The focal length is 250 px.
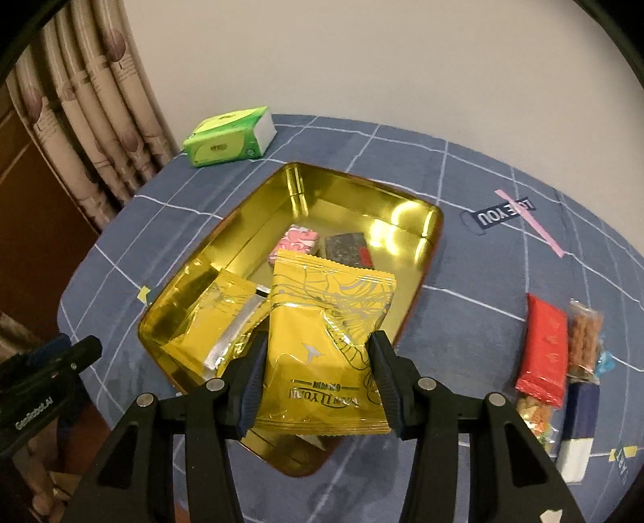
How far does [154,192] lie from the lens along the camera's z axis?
0.35m

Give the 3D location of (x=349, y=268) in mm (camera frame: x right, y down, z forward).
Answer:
(16, -2, 144)

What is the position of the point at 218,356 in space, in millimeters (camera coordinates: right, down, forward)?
(-79, 63, 170)

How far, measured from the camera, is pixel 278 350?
105mm

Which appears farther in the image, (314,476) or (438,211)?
(438,211)

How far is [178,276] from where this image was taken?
0.19 metres

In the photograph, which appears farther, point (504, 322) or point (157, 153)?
point (157, 153)

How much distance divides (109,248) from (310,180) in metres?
0.34

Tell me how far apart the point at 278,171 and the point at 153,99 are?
0.75 metres

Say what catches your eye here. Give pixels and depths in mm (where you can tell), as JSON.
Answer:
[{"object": "navy-and-white packet", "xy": [579, 431]}, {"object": "green tissue pack", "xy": [226, 139], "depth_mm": 319}, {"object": "red packet", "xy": [543, 350]}, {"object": "grey snack", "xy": [346, 246], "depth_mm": 211}, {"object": "nut bar", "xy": [584, 338]}, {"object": "yellow snack packet", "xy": [326, 345], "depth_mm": 111}]

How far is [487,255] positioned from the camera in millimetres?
224

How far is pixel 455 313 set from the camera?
0.644ft

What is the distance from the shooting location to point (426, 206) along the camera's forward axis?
0.671 ft

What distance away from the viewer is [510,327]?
18.0 centimetres

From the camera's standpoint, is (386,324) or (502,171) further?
(502,171)

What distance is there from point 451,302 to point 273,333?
0.17m

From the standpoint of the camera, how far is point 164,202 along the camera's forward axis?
12.95 inches

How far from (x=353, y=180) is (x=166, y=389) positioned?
271 millimetres
